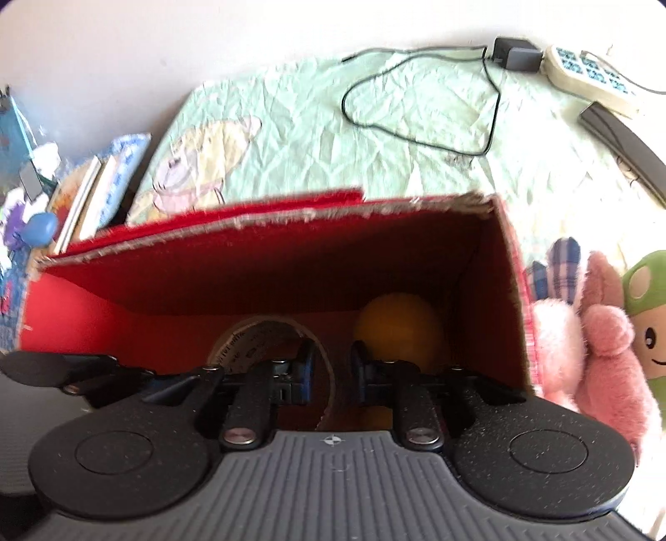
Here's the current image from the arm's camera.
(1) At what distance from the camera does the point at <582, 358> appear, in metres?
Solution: Approx. 0.12 metres
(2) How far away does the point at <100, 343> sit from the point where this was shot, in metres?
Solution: Approx. 0.17 metres
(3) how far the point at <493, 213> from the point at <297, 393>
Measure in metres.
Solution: Approx. 0.09 metres
